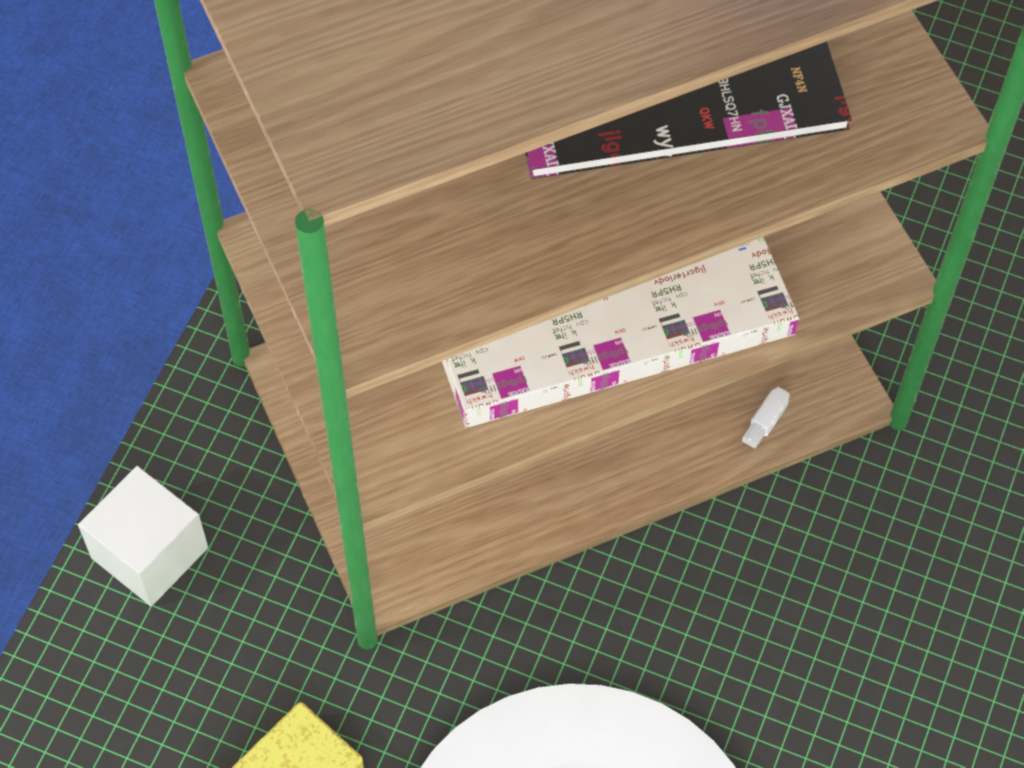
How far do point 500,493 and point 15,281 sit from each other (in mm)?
1238

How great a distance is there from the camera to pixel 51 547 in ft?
8.25

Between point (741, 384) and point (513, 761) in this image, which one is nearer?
point (513, 761)

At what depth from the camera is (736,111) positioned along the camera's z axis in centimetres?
132.8

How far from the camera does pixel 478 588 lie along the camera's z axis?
158.4 centimetres

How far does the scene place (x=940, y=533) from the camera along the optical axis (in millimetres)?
1619

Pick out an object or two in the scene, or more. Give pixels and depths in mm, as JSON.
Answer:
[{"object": "cube", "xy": [143, 535], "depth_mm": 1547}]

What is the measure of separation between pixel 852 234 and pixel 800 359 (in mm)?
183

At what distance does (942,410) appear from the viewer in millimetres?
1668

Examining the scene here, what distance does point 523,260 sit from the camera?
4.227 ft

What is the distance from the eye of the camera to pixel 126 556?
1.54m

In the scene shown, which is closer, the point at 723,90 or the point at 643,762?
the point at 723,90

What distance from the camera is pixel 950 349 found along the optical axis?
5.555ft

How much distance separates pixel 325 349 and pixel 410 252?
0.422ft

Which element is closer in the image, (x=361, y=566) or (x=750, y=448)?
(x=361, y=566)

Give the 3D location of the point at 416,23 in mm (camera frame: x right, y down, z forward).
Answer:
(-50, -189, 1143)

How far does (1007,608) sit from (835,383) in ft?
0.70

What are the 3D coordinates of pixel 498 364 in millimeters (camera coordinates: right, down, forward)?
(-9, -13, 1436)
